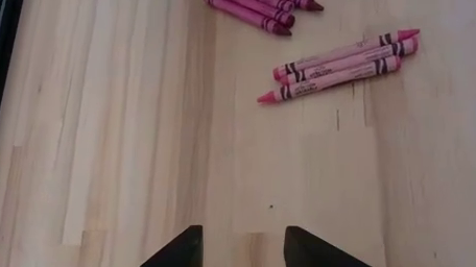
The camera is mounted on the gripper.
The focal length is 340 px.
**How deep is the magenta crayon at x=384, y=66 relative to the fingertips, in the gripper's pointing direction?**
12.5 centimeters.

**How would you describe where the pink crayon at x=405, y=47 is, relative to the fingers, on all three gripper axes?**
Right by 10.6 centimeters, up by 6.4 centimeters and forward by 12.6 centimeters.

**What's the planar correction from the current tool axis to the magenta crayon at x=384, y=66?**
Right by 9.4 centimeters and up by 5.3 centimeters.

